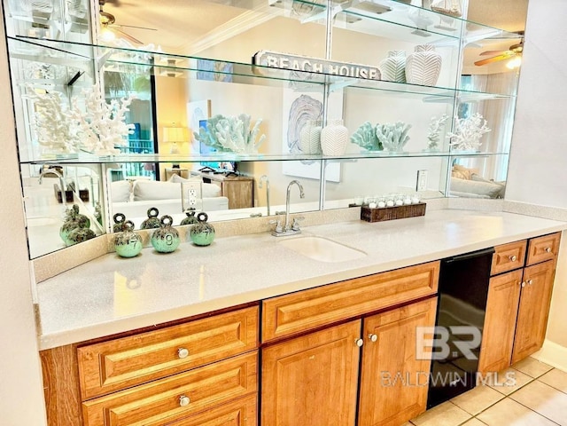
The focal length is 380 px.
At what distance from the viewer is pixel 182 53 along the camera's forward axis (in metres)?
2.06

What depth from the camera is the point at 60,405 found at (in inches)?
40.2

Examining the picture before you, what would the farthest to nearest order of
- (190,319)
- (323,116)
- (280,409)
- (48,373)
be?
(323,116) → (280,409) → (190,319) → (48,373)

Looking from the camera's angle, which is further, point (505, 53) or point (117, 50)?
point (505, 53)

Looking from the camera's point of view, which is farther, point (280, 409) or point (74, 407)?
point (280, 409)

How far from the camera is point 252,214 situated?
212 cm

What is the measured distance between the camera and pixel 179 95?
193cm

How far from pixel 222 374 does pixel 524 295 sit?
1928 millimetres

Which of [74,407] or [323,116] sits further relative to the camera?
[323,116]

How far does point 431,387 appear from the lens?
1.92 meters

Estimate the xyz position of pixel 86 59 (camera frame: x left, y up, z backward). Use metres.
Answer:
(0.78, 0.61, -1.52)

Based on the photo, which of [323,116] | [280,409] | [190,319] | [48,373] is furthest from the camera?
[323,116]

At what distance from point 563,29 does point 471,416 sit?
2.33 metres

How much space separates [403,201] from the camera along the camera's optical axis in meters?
2.52

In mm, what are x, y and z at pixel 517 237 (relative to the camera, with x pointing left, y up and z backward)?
(-1288, -134, -2107)

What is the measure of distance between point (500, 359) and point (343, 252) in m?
1.25

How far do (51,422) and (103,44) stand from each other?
4.41ft

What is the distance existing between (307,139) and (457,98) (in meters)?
1.32

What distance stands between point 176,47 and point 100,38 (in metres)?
0.54

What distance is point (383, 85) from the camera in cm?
235

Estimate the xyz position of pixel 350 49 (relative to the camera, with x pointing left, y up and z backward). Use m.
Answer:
(-0.43, 1.04, -2.45)

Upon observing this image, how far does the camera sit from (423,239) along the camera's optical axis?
77.8 inches

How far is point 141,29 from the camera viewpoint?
1.88 meters
